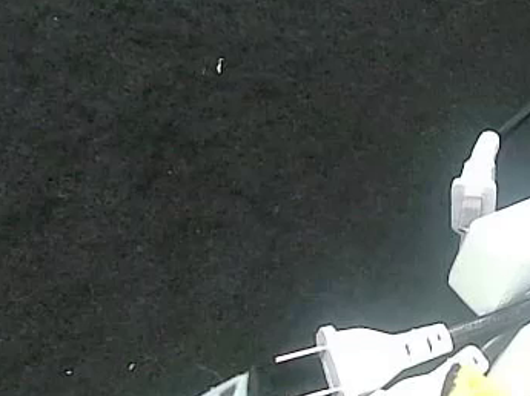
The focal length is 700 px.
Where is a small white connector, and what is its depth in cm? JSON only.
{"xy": [473, 177], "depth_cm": 22.8}
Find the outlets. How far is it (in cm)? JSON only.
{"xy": [524, 247], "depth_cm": 20.4}
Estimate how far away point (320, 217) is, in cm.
23.3
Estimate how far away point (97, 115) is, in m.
0.229
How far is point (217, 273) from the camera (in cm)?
21.6
